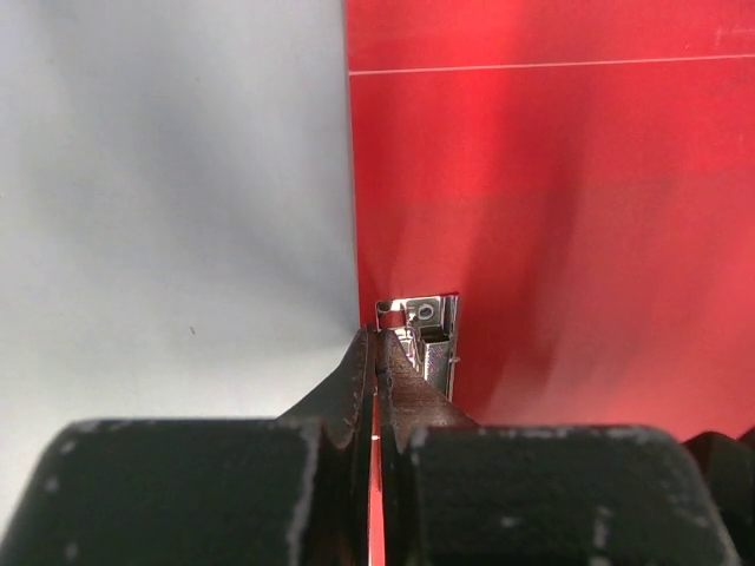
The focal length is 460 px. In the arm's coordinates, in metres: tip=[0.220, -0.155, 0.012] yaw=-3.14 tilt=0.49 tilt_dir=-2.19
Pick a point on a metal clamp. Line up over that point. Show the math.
Metal clamp: pixel (427, 330)
Where the gripper would land: (371, 328)
Error right in the image ≈ 0.020 m
Error up in the image ≈ -0.004 m
Image right, in the arm's axes = (cos(yaw), sin(yaw)) = (cos(-3.14), sin(-3.14)) = (-1.000, -0.002)
Image up, in the arm's axes = (-sin(yaw), cos(yaw)) = (0.002, -1.000)
Move = error right × image right + error up × image up = 0.020 × (-1.000, -0.002) + (-0.004) × (0.002, -1.000) = (-0.020, 0.004) m
Goal = tip + move = (0.220, -0.155) + (-0.020, 0.004) = (0.200, -0.151) m
Distance to move = √((-0.020)² + 0.004²) = 0.02040 m
Lined up before moving (within 0.02 m)? 0.02040 ≥ 0.02, so no
